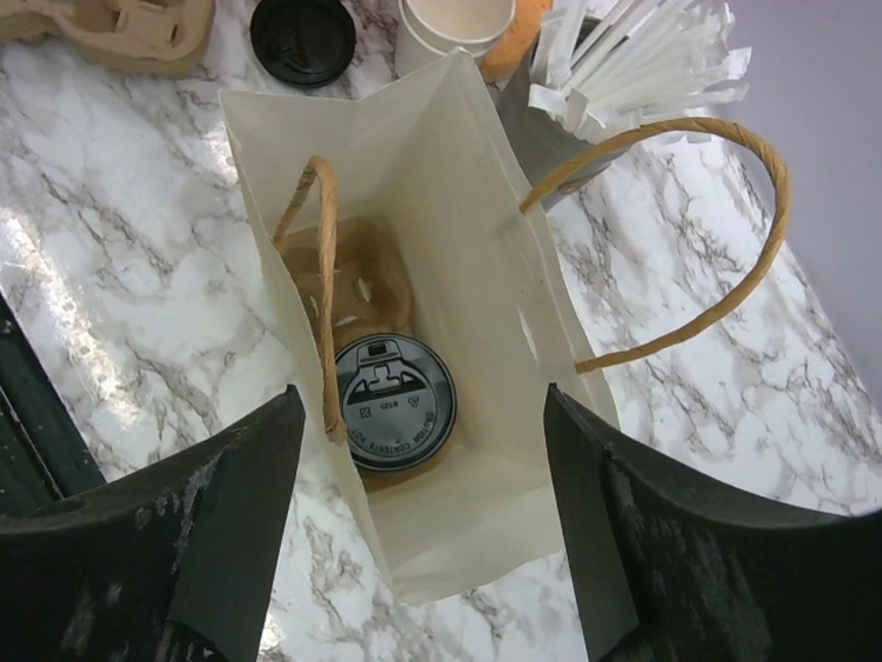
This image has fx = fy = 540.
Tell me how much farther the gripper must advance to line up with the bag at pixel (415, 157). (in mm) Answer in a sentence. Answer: The fingertips would draw level with the bag at pixel (415, 157) after a forward move of 203 mm.
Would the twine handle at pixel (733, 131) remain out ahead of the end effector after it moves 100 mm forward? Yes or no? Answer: No
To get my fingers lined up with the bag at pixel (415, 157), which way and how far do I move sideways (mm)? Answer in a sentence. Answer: I need to move sideways to line up with the bag at pixel (415, 157), and the move is 10 mm to the left.
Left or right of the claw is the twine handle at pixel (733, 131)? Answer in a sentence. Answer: Relative to the gripper, the twine handle at pixel (733, 131) is on the right.
